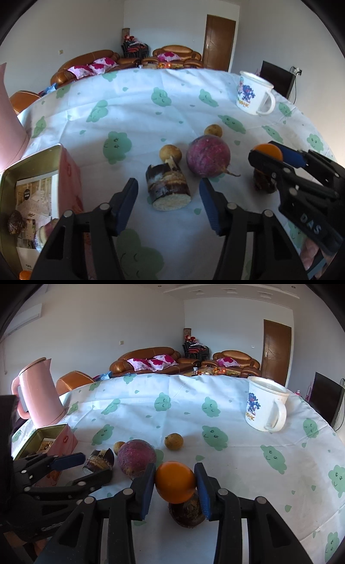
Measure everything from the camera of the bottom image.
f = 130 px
Where along the depth axis is the dark brown round fruit @ x=187, y=513, counting from the camera? Maybe 4.2 inches.
The surface at x=180, y=491 and the white mug @ x=266, y=405: which is further from the camera? The farther one is the white mug @ x=266, y=405.
What depth does the camera see the surface at x=135, y=336 at? It's 94.0 inches away.
How far into the scene is the surface at x=108, y=370, counting from the camera? It's about 89.2 inches away.
Need depth of the surface at x=216, y=440 from the camera. The surface at x=216, y=440 sits about 8.5 inches away.
If you measured straight from the white mug @ x=266, y=405 to the dark brown round fruit @ x=187, y=513 with a ruler, what would you get? Looks like 8.8 inches.
Identify the one closer to the camera: the surface at x=126, y=340 or the surface at x=276, y=502. I'd say the surface at x=276, y=502.
What's the depth to the surface at x=146, y=534? Its depth is about 4.2 inches.
